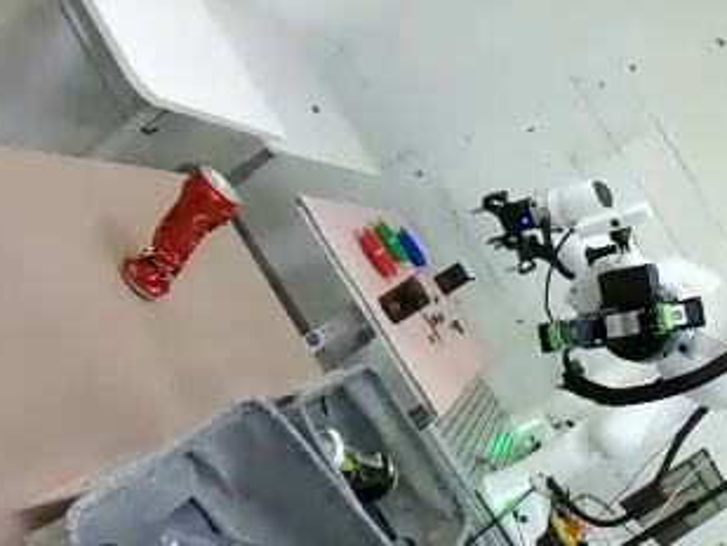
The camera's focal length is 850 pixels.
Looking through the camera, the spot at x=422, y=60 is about 381.3 centimeters away.
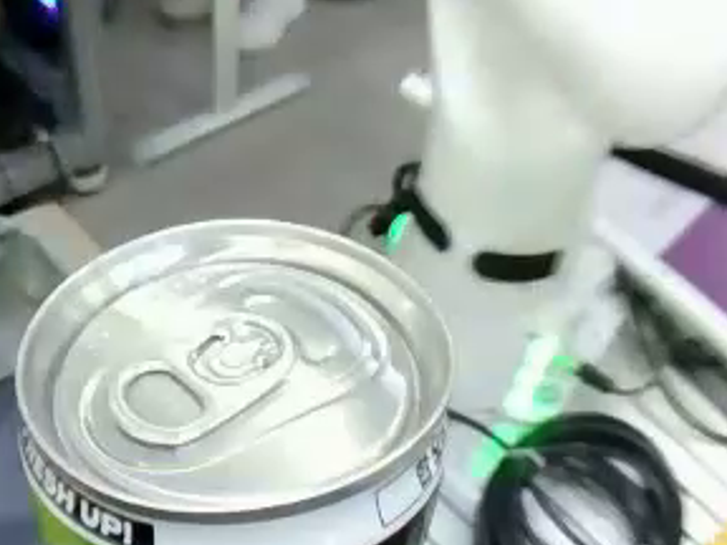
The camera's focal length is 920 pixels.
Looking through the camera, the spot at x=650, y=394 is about 69.0 centimeters away.
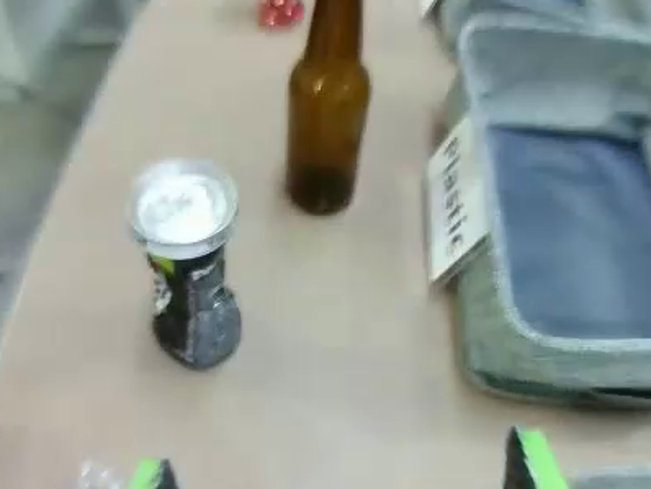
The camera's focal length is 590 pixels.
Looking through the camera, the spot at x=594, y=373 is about 31.0 centimeters away.
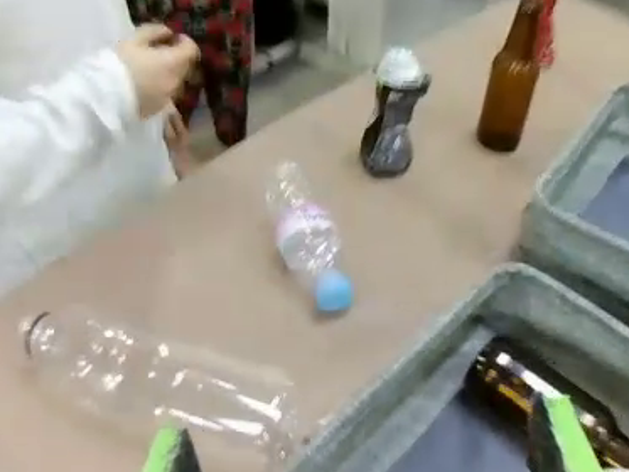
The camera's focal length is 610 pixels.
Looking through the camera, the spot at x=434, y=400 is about 46.1 centimeters away.
